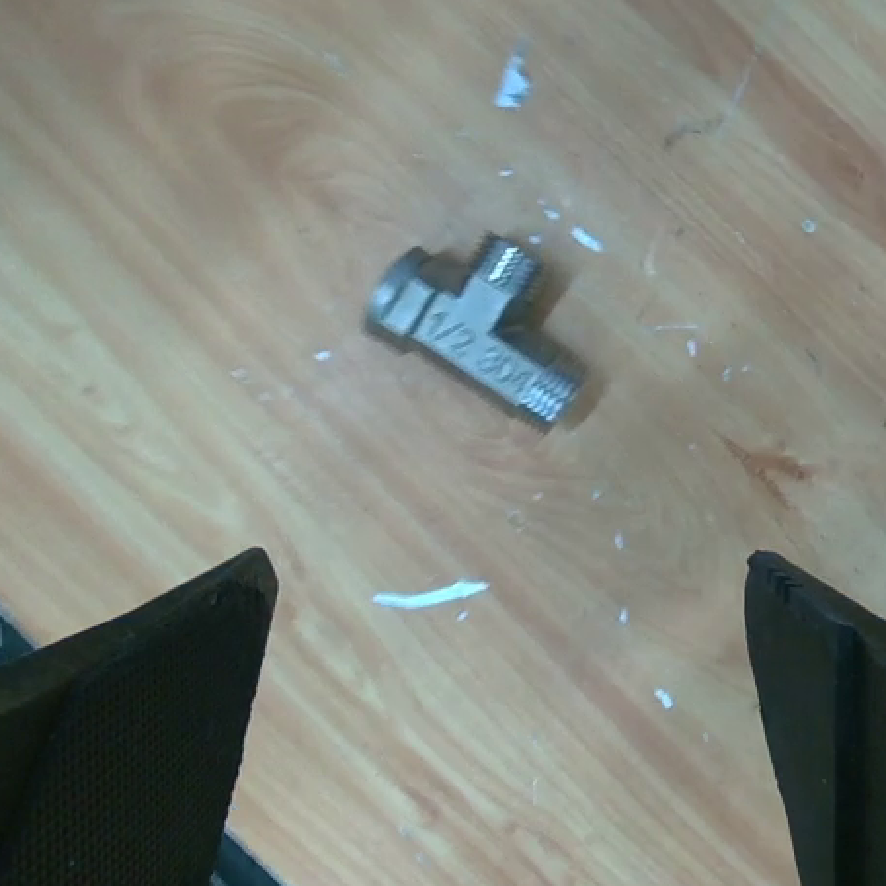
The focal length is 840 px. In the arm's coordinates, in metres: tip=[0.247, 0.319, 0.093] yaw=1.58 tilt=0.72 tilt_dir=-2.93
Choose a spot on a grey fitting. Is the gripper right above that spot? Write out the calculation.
Grey fitting: at (451, 309)
Going straight down, the gripper lands at: (573, 486)
Offset right in the image ≈ -0.027 m
Offset up in the image ≈ 0.046 m
Image right, in the arm's axes = (cos(yaw), sin(yaw)) = (cos(1.58), sin(1.58)) = (-0.009, 1.000)
Image up, in the arm's axes = (-sin(yaw), cos(yaw)) = (-1.000, -0.009)
Move = offset right × image right + offset up × image up = -0.027 × (-0.009, 1.000) + 0.046 × (-1.000, -0.009) = (-0.046, -0.027) m
Goal = tip + move = (0.247, 0.319) + (-0.046, -0.027) = (0.201, 0.292) m
Distance to move = √((-0.046)² + (-0.027)²) = 0.053 m
Lined up (within 0.02 m)? 0.053 ≥ 0.02, so no
